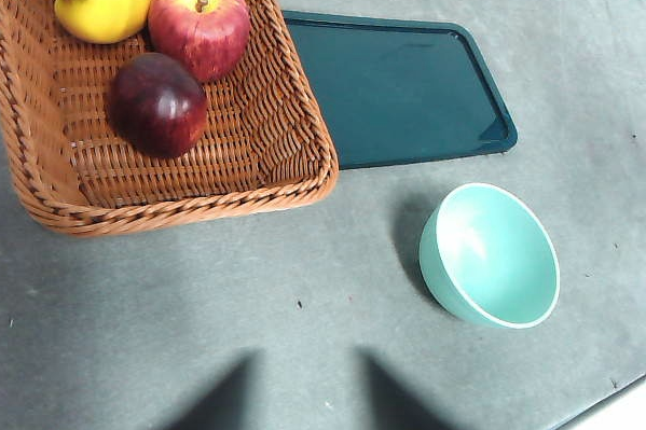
Tell me how to nudge the arm so it's aiming right at the brighter red apple. Answer in a sentence. Answer: To point right at the brighter red apple, I need to shift 2.8 inches to the left and 3.5 inches up.
What's the remaining forward stroke to the brighter red apple? Answer in a sentence. Answer: Looking down the gripper's axis, the fingertips are behind the brighter red apple by 9.7 inches.
if the hand moves 6 inches straight ahead, does it still fall short of the wicker basket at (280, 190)
Reply YES or NO. Answer: YES
what's the side-to-side gap from the fingers to the yellow fruit
Answer in a sentence. Answer: The horizontal offset in the image from the tool tip to the yellow fruit is 5.1 inches to the left.
Give the fingertip-relative position of the dark maroon plum, gripper frame. Answer in a sentence. Answer: Measured from the fingertips in the gripper frame, the dark maroon plum lies 3.6 inches to the left, 1.8 inches up and 8.0 inches forward.
If I wanted my jaws lined up with the wicker basket, how far would I slide sideways? Answer in a sentence. Answer: Centering the tool tip on the wicker basket calls for a sideways translation of 0.7 inches to the left.
What is the forward (approach-axis) distance from the jaw tips to the yellow fruit? Answer in a sentence. Answer: In the pointing direction, the distance still to close between the jaws and the yellow fruit is 9.0 inches.
